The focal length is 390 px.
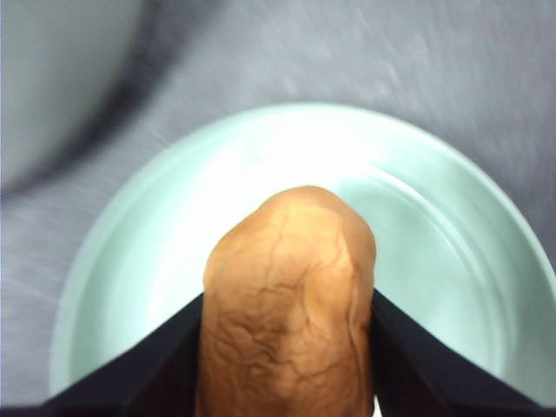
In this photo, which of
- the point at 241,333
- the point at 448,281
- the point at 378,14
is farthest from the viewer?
the point at 378,14

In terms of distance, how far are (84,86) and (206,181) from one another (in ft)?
0.250

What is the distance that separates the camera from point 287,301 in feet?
0.284

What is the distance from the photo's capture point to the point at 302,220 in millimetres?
95

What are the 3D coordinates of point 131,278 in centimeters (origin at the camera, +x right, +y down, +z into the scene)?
(-7.3, 3.4, 18.8)

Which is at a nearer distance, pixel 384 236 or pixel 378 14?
pixel 384 236

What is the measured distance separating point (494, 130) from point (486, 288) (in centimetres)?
7.4

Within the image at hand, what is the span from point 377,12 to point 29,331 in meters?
0.249

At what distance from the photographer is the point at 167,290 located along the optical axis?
0.619 feet

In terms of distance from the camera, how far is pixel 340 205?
10.1cm

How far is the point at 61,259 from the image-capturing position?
8.37 inches

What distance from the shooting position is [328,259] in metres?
0.090

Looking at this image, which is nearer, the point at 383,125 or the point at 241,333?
the point at 241,333

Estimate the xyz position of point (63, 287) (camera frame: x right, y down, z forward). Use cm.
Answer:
(-11.7, 4.2, 20.8)

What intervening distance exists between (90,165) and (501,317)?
0.219m

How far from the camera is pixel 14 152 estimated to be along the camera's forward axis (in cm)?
18.7

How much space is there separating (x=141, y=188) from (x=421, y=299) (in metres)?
0.134

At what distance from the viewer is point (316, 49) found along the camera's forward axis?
214 millimetres

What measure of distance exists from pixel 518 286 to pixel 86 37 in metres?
0.214

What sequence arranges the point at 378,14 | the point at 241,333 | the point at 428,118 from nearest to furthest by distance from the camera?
the point at 241,333, the point at 428,118, the point at 378,14

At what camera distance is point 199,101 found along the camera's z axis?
0.221 m

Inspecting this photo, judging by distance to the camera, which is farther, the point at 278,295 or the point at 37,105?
the point at 37,105

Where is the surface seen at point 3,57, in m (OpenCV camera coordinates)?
(-0.113, -0.060, 0.158)
